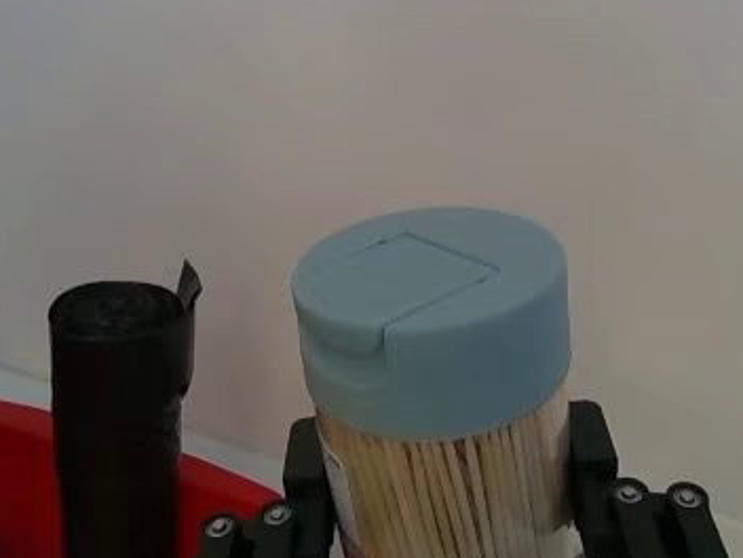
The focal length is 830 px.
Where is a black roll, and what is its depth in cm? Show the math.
Position in the image: (121, 335)
Opposite edges: (58, 459), (178, 459)
Apparent size = 178 − 58 = 120 px
True size ≈ 4.2 cm
Distance = focal length × true size ÷ apparent size = 830 × 4.2 ÷ 120 = 29.1 cm
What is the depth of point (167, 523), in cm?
32.3
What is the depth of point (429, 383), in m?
0.123
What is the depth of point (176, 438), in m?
0.311
